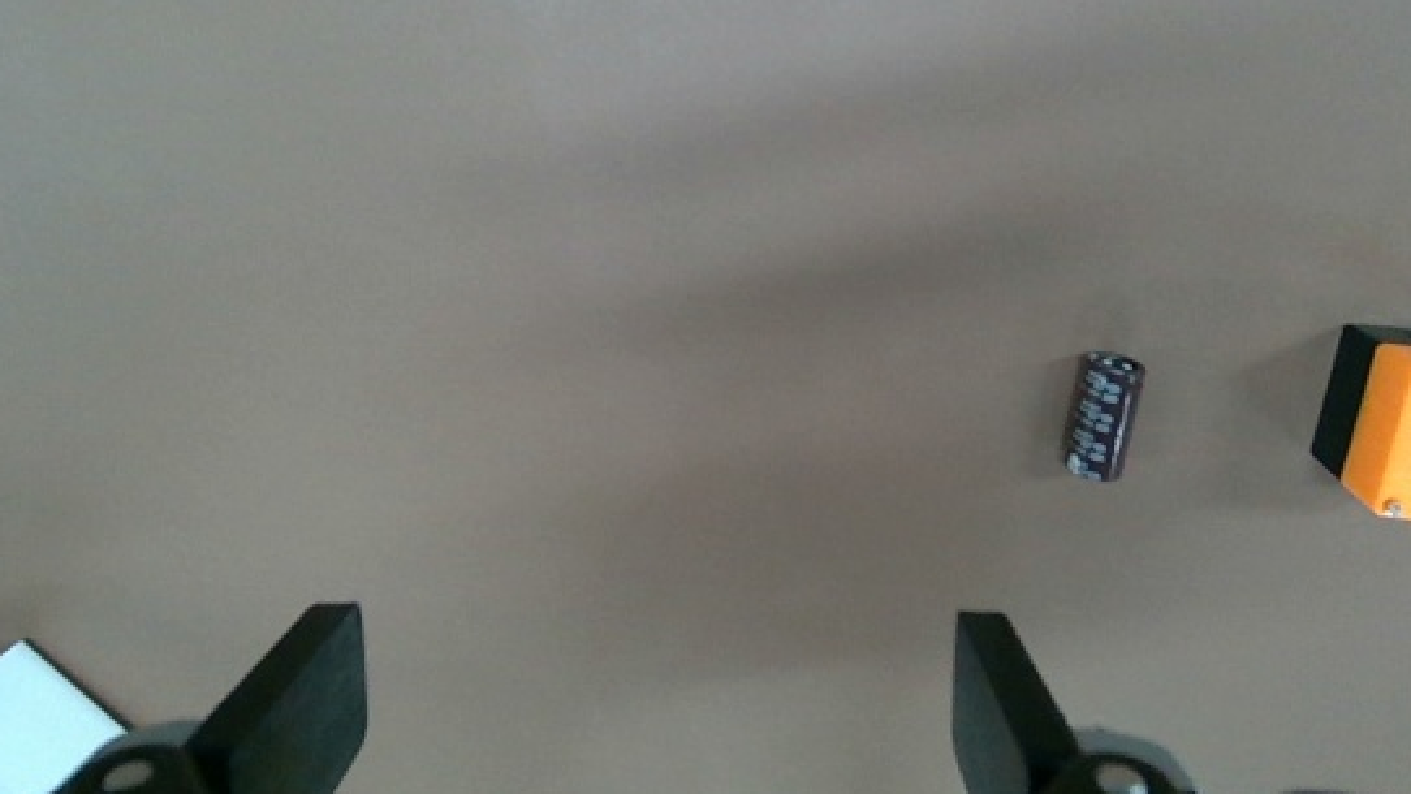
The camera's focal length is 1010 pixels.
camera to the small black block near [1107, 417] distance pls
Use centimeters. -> 50.9cm
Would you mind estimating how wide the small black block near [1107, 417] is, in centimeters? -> 3.1cm
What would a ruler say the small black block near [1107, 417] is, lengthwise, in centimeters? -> 6.6cm
